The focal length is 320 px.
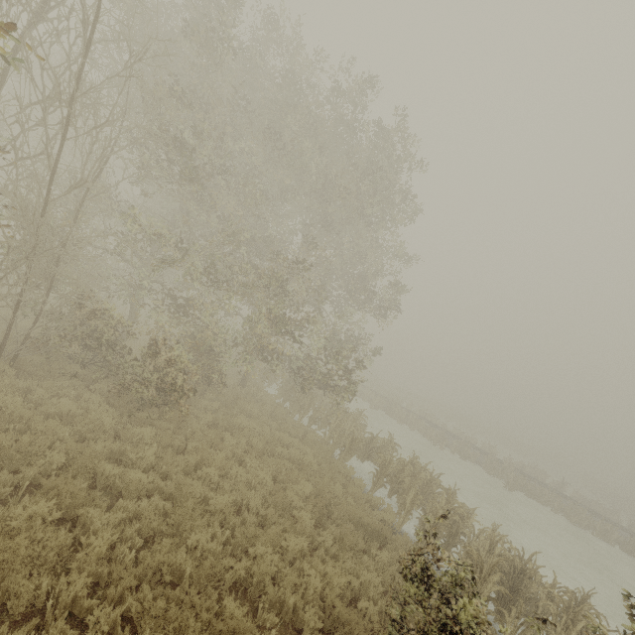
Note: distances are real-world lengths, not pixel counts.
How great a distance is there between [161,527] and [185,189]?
10.6 metres

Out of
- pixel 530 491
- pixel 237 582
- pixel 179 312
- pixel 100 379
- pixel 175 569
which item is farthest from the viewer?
pixel 530 491

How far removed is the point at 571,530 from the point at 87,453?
3091 centimetres

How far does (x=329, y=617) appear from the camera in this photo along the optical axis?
583cm

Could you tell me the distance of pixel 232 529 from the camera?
23.2 ft

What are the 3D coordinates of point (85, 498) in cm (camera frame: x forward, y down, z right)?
(570, 325, -416)

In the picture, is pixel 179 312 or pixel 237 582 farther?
pixel 179 312

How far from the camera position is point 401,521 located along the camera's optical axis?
10.6 m

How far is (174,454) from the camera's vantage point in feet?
26.0

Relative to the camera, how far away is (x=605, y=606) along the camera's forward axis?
1358 centimetres

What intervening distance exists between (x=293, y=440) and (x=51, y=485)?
8260 mm

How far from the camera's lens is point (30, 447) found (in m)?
6.11

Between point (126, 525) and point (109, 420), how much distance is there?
3.17 m

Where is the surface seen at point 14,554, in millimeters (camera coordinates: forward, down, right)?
(4586, 3418, -4378)

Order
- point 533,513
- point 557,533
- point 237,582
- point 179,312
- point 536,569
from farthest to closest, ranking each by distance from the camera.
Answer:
point 533,513 > point 557,533 > point 179,312 > point 536,569 > point 237,582

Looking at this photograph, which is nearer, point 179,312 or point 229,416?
point 229,416

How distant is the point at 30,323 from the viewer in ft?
38.9

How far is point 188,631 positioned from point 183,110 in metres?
12.1

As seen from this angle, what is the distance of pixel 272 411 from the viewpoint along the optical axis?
52.6ft

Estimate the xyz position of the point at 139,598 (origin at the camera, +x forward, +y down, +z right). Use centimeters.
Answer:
(478, 424, -268)

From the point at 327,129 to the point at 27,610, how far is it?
14.9 meters

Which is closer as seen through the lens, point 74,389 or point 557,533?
point 74,389

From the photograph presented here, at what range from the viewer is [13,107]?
89.8ft
